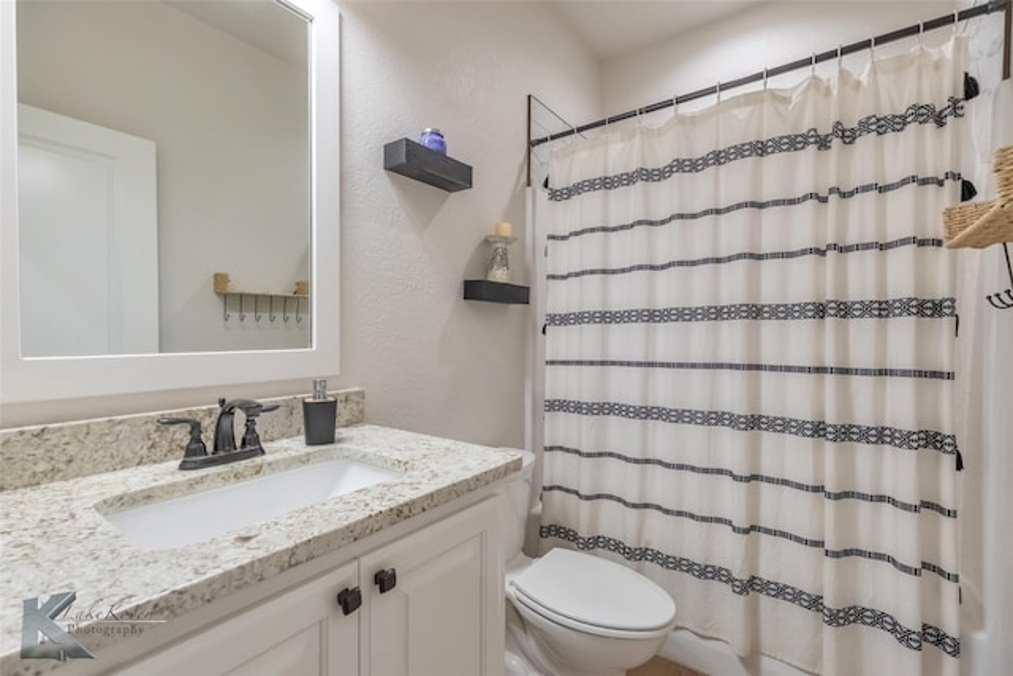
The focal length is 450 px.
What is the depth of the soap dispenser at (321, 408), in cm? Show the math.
Edges: (318, 379), (321, 445)
True size ≈ 15.9 cm
Size in the image = √((321 - 318)² + (445 - 379)²) = 66 px
Distance = focal length × true size / size in the image = 450 × 15.9 / 66 = 108.4 cm
